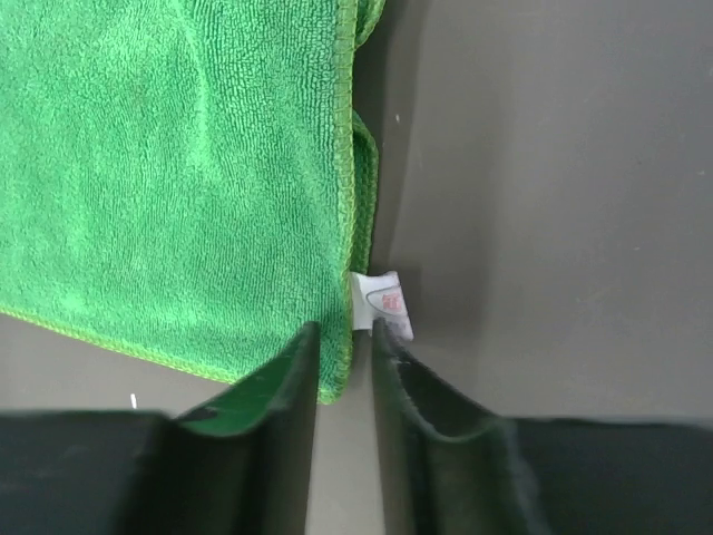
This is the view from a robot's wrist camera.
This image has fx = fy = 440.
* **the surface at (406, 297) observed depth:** 0.145m
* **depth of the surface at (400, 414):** 0.075m
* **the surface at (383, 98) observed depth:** 0.133m
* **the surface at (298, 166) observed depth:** 0.132m
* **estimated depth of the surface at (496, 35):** 0.120m
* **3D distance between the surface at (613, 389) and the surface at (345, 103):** 0.115m
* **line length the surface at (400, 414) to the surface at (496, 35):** 0.105m
